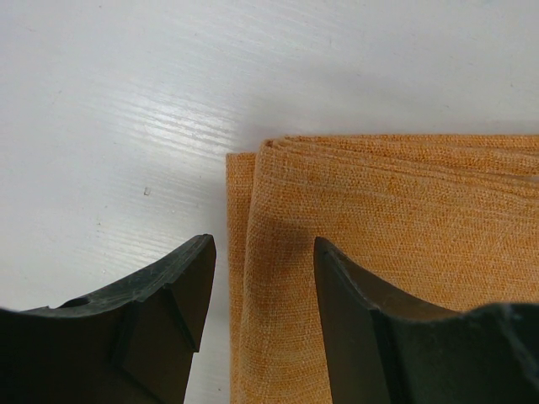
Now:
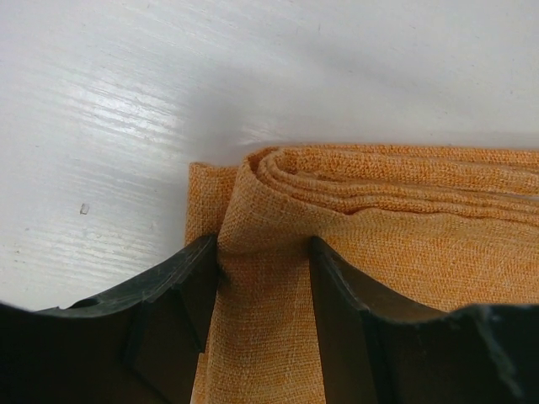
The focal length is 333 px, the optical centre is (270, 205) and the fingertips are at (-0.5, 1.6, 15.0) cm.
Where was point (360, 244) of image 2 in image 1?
[368, 227]
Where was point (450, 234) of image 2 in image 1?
[448, 213]
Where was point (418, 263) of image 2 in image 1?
[420, 241]
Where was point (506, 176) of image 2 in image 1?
[500, 157]
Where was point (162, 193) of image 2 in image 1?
[205, 178]
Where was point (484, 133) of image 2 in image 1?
[486, 123]
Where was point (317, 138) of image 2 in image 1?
[336, 131]
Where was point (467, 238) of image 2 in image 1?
[464, 215]
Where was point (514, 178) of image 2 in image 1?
[508, 159]
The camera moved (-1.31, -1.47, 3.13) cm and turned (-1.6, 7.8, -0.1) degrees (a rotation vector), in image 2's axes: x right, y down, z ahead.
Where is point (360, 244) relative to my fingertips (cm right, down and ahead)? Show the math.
Match in image 1: (368, 227)
Lens distortion: small
Corrected for the turn = (368, 227) rotated by (1.6, -7.8, 0.1) degrees = (320, 217)
Shift in x = 320 - 360 = -40 px
Pixels from centre = 320 - 270 = 50 px
Depth = (focal length * move right - pixels from centre * move ahead) / shift = (333 * (-1.31) - 50 * 3.13) / (-40) = (-436.23 - 156.5) / (-40) = -592.73 / (-40) = 14.8 cm
Right of the camera = (x - centre x) * depth / focal length = (360 - 270) * 14.8 / 333 = 4.0 cm
Down from the camera = (y - centre y) * depth / focal length = (244 - 205) * 14.8 / 333 = 1.7 cm
From the fingertips = (right, down, depth) - fingertips = (4.0, 1.7, 14.8) - (-0.5, 1.6, 15.0) = (4.5, 0.1, -0.2) cm
Is that point where the fingertips would close? maybe
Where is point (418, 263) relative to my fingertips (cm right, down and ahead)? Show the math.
Match in image 1: (420, 241)
Lens distortion: small
Corrected for the turn = (420, 241) rotated by (1.6, -7.8, 0.1) degrees = (368, 230)
Shift in x = 368 - 418 = -50 px
Pixels from centre = 368 - 270 = 98 px
Depth = (focal length * move right - pixels from centre * move ahead) / shift = (333 * (-1.31) - 98 * 3.13) / (-50) = (-436.23 - 306.74) / (-50) = -742.97 / (-50) = 14.9 cm
Right of the camera = (x - centre x) * depth / focal length = (418 - 270) * 14.9 / 333 = 6.6 cm
Down from the camera = (y - centre y) * depth / focal length = (263 - 205) * 14.9 / 333 = 2.6 cm
From the fingertips = (right, down, depth) - fingertips = (6.6, 2.6, 14.9) - (-0.5, 1.6, 15.0) = (7.1, 1.0, -0.1) cm
Is that point where the fingertips would close? no
